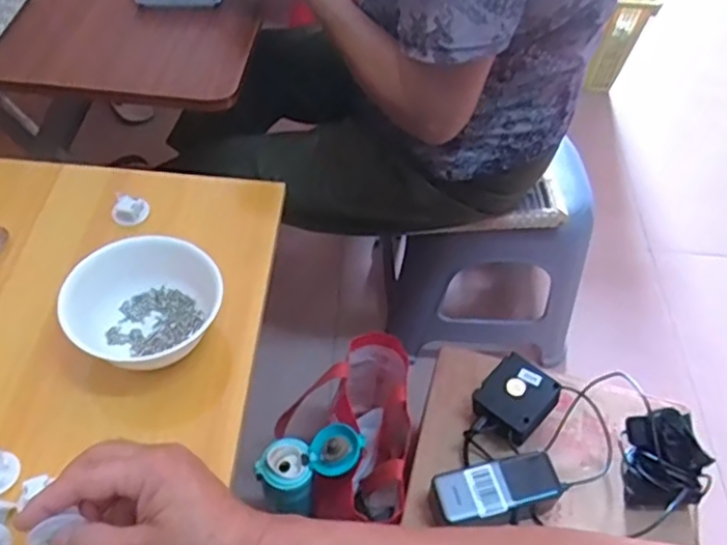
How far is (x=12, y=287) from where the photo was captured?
0.567m

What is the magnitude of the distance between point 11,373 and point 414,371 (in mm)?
703

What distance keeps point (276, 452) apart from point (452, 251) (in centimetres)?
39.3

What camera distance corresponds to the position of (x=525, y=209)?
964 mm

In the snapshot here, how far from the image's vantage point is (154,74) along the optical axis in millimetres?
733

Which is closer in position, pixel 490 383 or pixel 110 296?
pixel 110 296

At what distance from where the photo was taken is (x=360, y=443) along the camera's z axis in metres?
0.788

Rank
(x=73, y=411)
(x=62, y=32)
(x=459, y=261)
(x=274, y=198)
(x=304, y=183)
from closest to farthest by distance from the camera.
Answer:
(x=73, y=411) < (x=274, y=198) < (x=62, y=32) < (x=304, y=183) < (x=459, y=261)

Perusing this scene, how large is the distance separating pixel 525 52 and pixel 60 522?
601mm

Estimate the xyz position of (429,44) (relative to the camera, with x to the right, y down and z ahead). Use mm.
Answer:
(62, -214, 651)

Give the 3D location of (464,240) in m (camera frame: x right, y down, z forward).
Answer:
(0.144, -0.045, 0.995)

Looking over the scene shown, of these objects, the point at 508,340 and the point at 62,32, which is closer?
the point at 62,32

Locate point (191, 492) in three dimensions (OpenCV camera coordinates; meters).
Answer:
(-0.100, 0.128, 0.404)

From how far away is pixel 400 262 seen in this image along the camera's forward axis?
1069 mm

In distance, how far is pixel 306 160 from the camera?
2.871 feet

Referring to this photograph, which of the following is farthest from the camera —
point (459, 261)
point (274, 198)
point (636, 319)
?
point (636, 319)

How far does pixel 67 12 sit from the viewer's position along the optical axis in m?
0.789

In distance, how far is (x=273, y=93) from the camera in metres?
1.011

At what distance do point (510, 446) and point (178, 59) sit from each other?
0.561 m

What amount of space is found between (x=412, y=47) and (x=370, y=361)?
424 millimetres

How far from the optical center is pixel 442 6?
0.630 m

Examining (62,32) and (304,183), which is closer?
(62,32)

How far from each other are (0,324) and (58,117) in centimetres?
42.3
